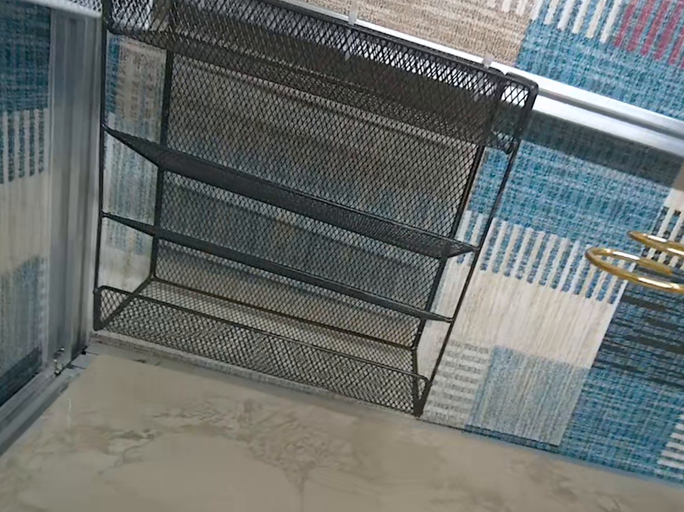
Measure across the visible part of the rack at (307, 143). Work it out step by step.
Actual size ≈ 41.3 cm
Edge pixels: (101, 137), (476, 254)
Size in pixels = √((476 - 101)² + (254 - 137)²) = 393 px
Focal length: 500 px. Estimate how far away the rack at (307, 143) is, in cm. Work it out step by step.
Distance from the camera = focal length · actual size / size in pixels = 500 · 41.3 / 393 = 52.5 cm
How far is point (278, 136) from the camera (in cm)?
52.9
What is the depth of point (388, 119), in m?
0.502
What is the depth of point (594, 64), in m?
0.512
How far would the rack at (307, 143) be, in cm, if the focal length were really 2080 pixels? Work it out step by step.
Distance from the camera = focal length · actual size / size in pixels = 2080 · 41.3 / 393 = 218.6 cm
